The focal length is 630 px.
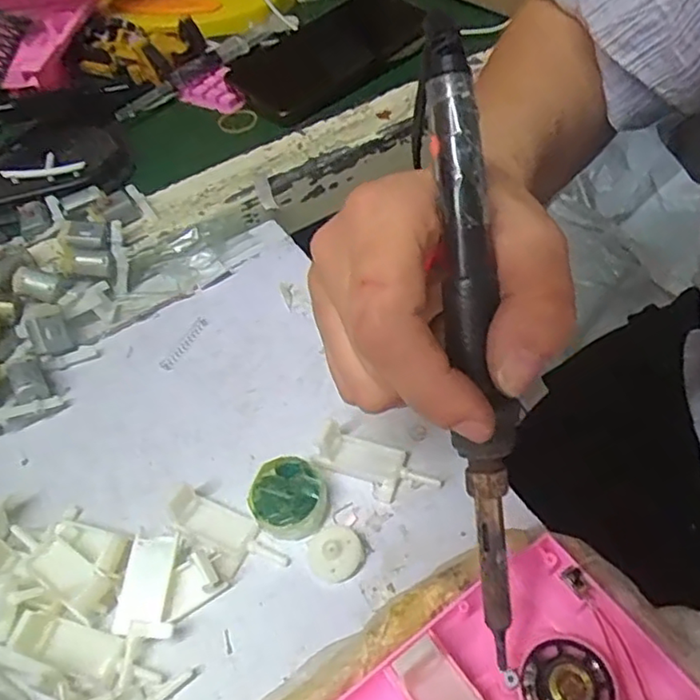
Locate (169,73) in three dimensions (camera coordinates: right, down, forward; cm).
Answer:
(-14.3, -21.9, 49.4)

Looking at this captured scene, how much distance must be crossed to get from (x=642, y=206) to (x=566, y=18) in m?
0.65

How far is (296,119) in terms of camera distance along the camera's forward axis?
1.559 feet

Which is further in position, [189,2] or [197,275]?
[189,2]

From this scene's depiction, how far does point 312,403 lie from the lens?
32.2cm

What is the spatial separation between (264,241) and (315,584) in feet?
0.70

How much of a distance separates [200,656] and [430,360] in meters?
0.17

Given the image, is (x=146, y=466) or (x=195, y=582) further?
(x=146, y=466)

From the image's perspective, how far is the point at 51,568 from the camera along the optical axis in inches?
10.67

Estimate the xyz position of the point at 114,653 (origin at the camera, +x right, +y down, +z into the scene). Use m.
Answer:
(-0.092, 0.119, 0.252)

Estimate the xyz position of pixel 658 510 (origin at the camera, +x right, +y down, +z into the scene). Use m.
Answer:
(0.174, 0.091, 0.356)

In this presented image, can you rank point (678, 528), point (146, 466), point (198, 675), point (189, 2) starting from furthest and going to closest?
point (189, 2)
point (678, 528)
point (146, 466)
point (198, 675)

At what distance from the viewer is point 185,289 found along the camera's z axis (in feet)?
1.23

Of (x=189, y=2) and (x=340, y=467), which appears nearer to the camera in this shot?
(x=340, y=467)

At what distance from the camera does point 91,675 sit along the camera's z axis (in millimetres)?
250

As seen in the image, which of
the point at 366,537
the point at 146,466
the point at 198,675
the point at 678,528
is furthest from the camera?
the point at 678,528

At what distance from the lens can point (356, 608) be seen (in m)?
0.26

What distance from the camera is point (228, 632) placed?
0.26 metres

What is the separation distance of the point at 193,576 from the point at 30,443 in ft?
0.40

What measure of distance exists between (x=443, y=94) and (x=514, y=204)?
0.04 meters

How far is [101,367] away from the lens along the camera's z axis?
349mm

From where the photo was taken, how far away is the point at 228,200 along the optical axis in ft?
1.33

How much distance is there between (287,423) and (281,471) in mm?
37
